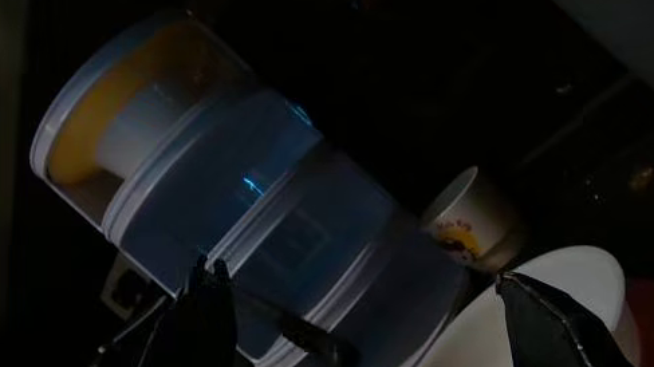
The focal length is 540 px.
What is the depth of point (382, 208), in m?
0.54
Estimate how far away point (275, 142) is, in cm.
57.2
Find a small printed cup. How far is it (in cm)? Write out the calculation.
Pixel: (469, 220)
Edges: (443, 192), (510, 259)
Span in the image = sqrt((510 - 443)^2 + (259 - 192)^2) = 95 px
True span ≈ 9.6 cm
Depth = focal length * true span / span in the image = 540 * 9.6 / 95 = 54.6 cm
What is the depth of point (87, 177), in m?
0.55
